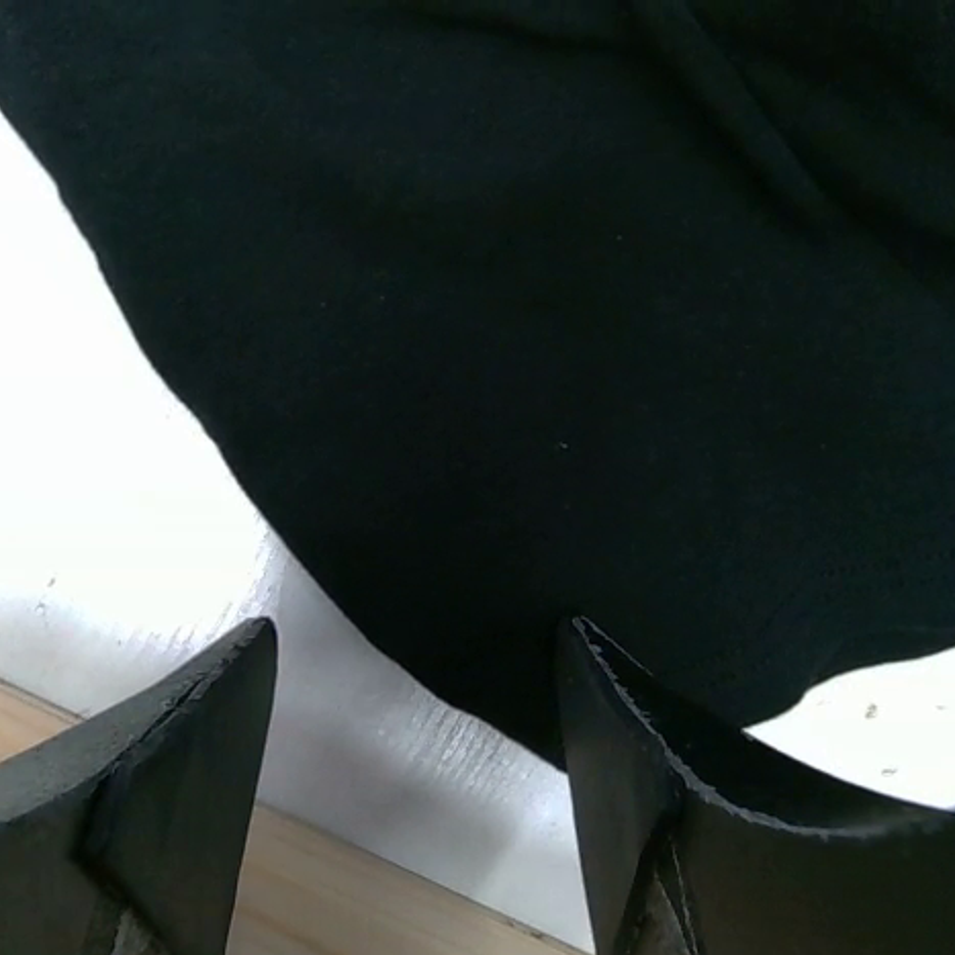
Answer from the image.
Need the left-right offset of the cloth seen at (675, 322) wrt the fingertips.
4.7 cm to the right.
2 cm forward along the gripper axis — would that still leave it short of the cloth? True or false?
True.
